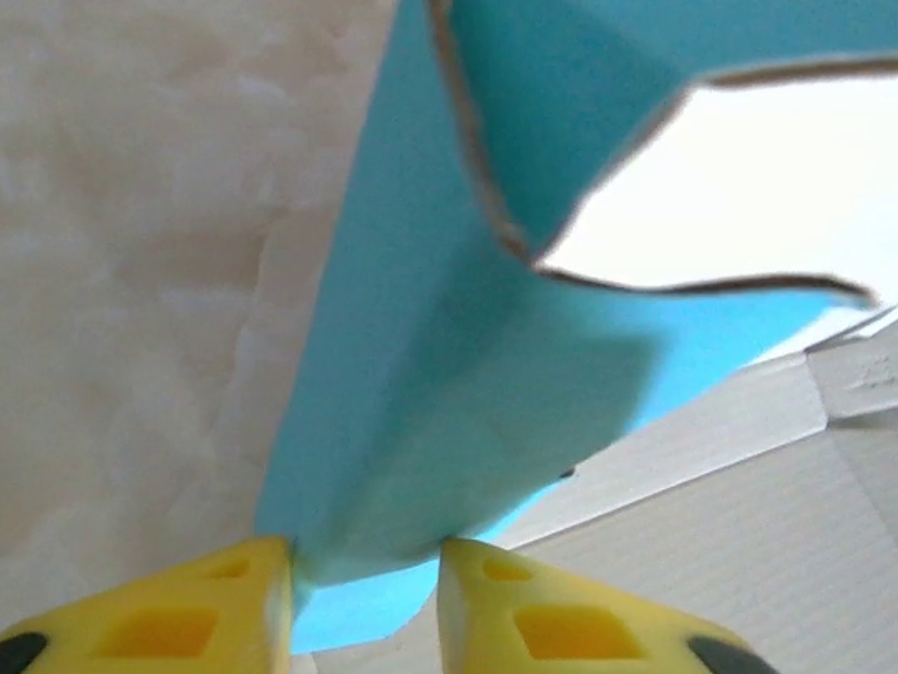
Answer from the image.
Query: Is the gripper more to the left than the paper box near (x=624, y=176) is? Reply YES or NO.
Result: YES
